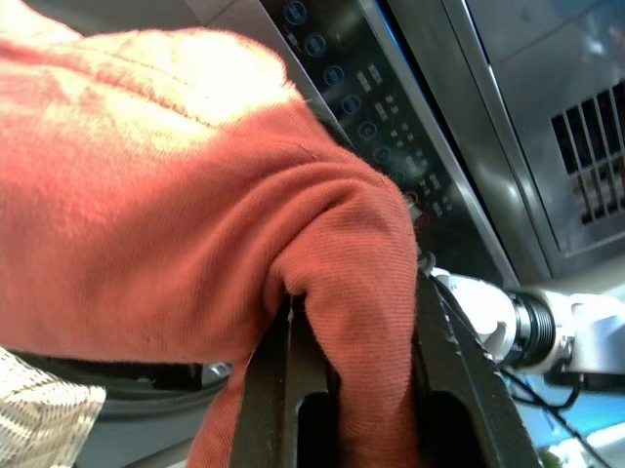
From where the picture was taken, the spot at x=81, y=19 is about 253 millimeters away.
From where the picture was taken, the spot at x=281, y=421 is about 63 millimeters away.
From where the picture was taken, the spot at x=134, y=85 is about 113 millimeters away.
